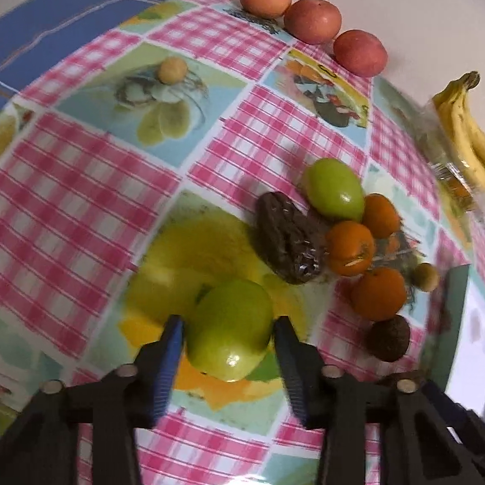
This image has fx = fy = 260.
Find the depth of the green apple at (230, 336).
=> 10.2 cm
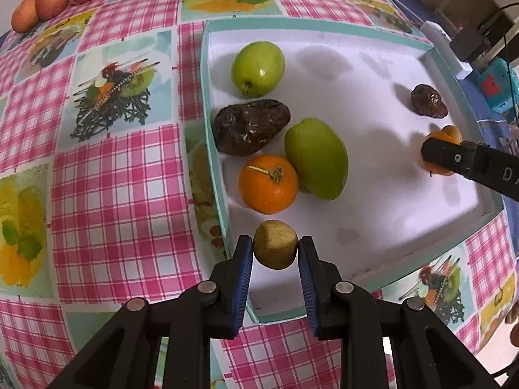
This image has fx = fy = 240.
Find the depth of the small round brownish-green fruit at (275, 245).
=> 10.7 cm
